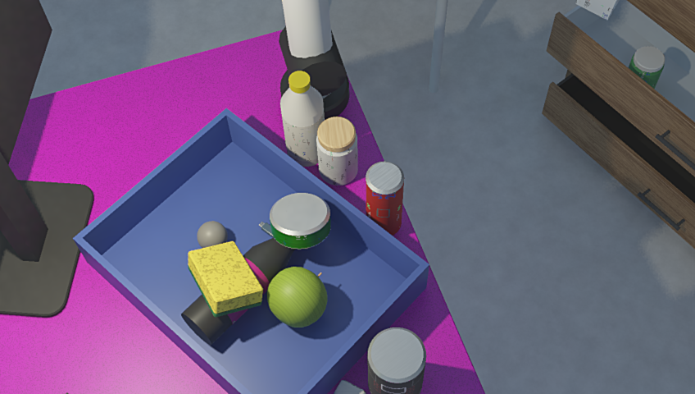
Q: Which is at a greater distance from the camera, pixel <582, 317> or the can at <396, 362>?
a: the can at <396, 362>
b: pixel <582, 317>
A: b
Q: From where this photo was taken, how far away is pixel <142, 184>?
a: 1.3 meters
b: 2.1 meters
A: a
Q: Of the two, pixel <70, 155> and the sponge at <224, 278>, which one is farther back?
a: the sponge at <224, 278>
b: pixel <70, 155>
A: b
